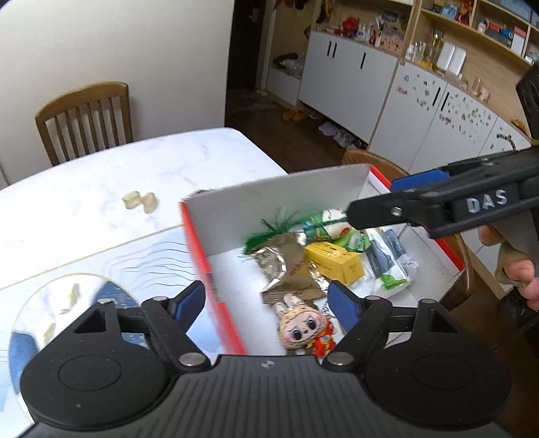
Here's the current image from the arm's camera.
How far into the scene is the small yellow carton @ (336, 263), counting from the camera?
Maybe 28.8 cm.
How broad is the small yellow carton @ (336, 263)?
4.1 cm wide.
